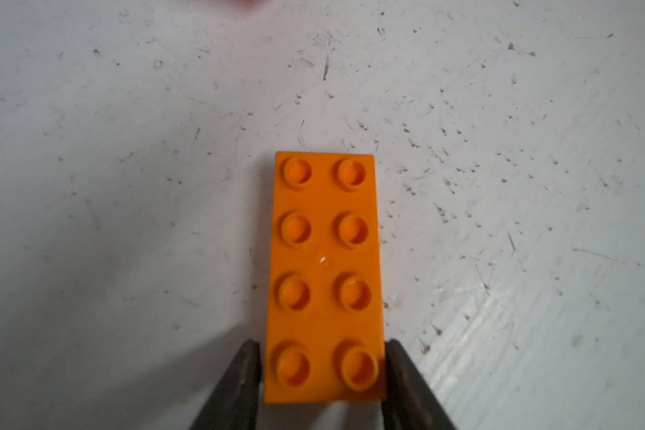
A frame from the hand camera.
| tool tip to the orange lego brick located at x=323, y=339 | 1.5 centimetres |
